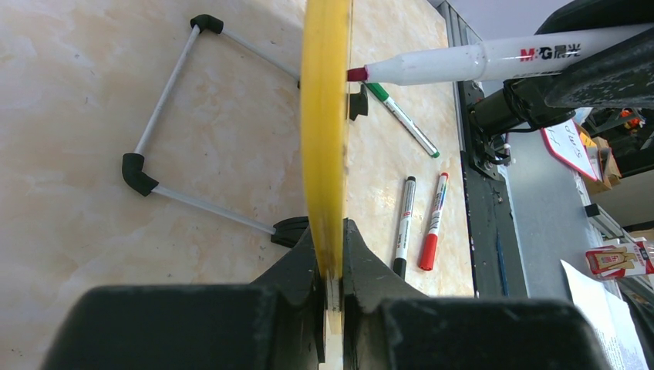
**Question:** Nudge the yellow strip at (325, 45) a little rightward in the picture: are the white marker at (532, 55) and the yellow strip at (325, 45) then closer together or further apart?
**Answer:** closer together

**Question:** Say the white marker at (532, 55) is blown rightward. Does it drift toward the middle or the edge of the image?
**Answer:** the edge

